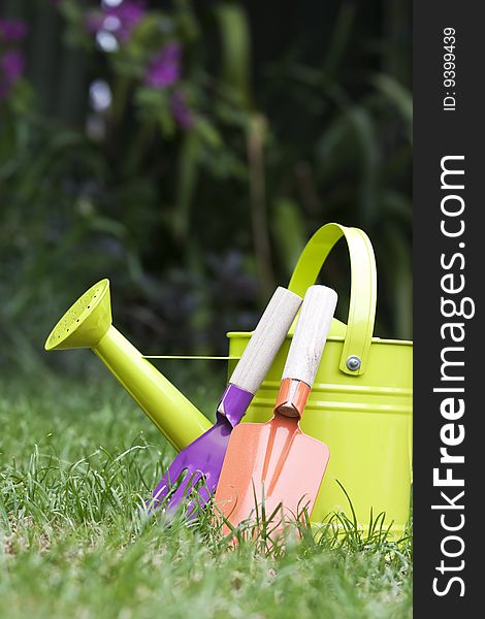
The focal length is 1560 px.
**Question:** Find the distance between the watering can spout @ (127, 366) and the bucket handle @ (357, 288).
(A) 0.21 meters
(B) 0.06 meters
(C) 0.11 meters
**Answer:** A

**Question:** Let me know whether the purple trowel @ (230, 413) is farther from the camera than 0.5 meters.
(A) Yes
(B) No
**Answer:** A

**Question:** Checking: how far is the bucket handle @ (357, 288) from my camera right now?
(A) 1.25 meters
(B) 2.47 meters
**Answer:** A

